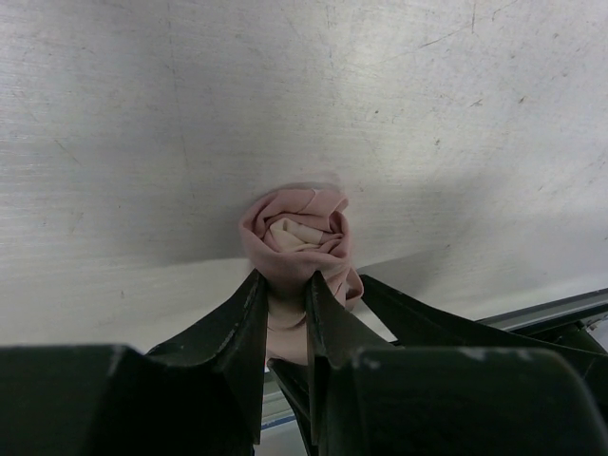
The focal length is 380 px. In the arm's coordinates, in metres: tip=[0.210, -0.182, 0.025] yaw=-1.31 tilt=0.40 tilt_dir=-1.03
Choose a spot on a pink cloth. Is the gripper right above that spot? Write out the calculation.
Pink cloth: pixel (288, 256)
Going straight down, the gripper lands at: (289, 275)
Gap right in the picture ≈ -0.003 m
Gap up in the picture ≈ 0.020 m
Picture right, in the arm's axes = (cos(yaw), sin(yaw)) = (cos(-1.31), sin(-1.31)) = (0.258, -0.966)
Picture up, in the arm's axes = (-sin(yaw), cos(yaw)) = (0.966, 0.258)
Move = gap right · picture right + gap up · picture up = -0.003 · (0.258, -0.966) + 0.020 · (0.966, 0.258) = (0.019, 0.008) m
Target = tip + move = (0.210, -0.182) + (0.019, 0.008) = (0.229, -0.174) m
Distance to move = √(0.019² + 0.008²) = 0.021 m
Lined up (within 0.02 m)? 0.021 ≥ 0.02, so no
